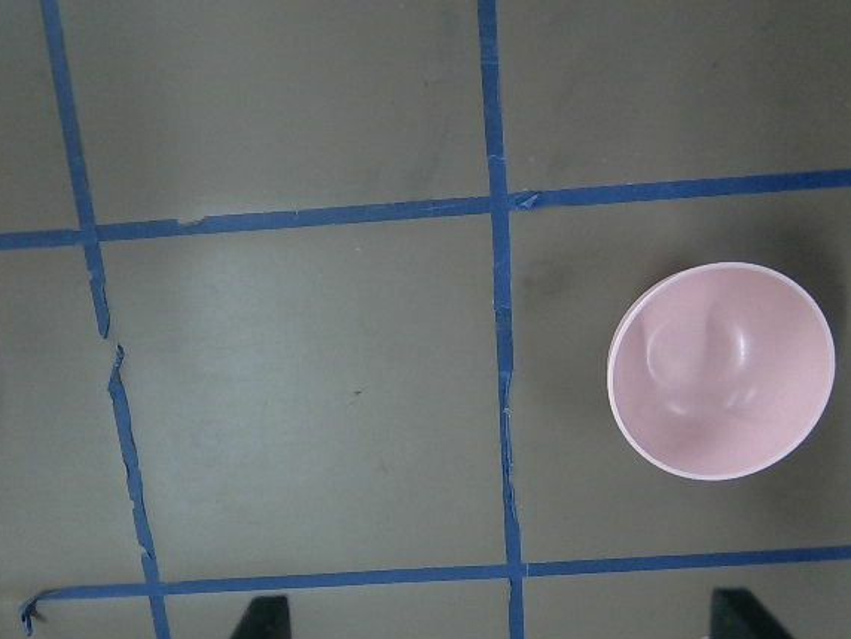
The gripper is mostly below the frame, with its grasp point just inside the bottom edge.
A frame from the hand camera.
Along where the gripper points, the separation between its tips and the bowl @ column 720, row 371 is 25.8 centimetres.
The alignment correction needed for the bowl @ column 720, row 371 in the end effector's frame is 15.0 centimetres to the right and 2.4 centimetres up.
